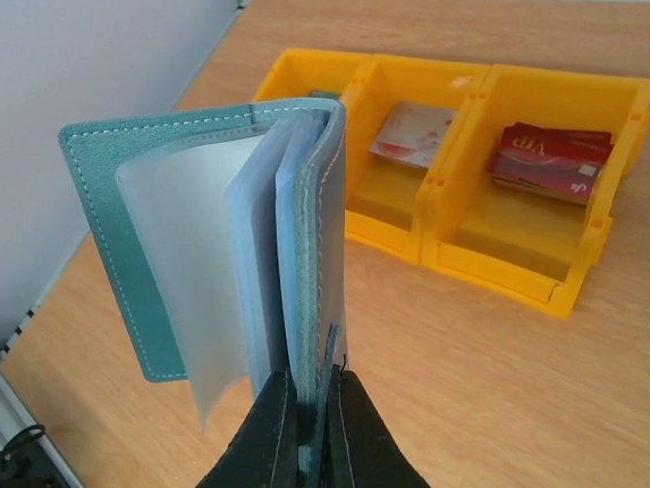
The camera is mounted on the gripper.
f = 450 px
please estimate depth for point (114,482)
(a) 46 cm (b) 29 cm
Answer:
a
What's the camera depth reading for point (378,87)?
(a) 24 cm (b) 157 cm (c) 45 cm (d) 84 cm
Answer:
c
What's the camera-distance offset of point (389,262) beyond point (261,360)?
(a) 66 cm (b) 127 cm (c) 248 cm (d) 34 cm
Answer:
d
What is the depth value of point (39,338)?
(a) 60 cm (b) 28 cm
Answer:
a
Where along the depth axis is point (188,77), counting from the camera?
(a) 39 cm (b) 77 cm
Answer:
b
